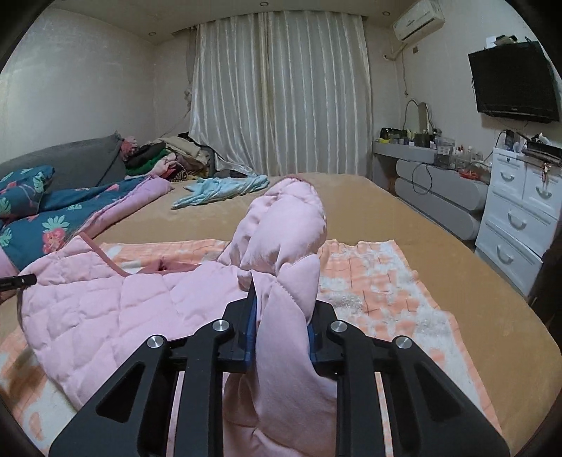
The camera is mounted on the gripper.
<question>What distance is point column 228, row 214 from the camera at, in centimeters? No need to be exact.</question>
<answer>I'd say 83 cm.</answer>
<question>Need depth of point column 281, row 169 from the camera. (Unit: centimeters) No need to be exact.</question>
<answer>About 261 cm from the camera.</answer>
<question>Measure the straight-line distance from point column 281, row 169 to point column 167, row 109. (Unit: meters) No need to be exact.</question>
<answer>They're about 1.87 m apart.</answer>
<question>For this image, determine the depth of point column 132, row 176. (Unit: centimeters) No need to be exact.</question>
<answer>It's about 172 cm away.</answer>
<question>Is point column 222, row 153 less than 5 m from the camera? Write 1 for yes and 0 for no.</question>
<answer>1</answer>
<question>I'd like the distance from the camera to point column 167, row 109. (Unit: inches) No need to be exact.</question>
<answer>93 in or so.</answer>
